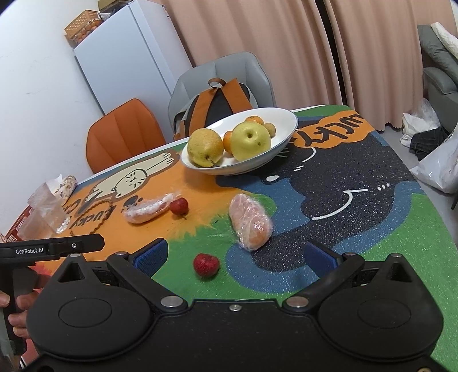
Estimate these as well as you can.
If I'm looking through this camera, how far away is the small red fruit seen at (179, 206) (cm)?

Maybe 28.0 cm.

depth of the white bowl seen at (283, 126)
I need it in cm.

Roughly 34.8 cm.

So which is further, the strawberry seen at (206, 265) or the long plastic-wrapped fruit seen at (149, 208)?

The long plastic-wrapped fruit is the farther one.

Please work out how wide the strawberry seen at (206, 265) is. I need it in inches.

Something like 1.0 in.

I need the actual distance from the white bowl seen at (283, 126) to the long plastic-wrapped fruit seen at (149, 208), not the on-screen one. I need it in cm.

Roughly 25.5 cm in a straight line.

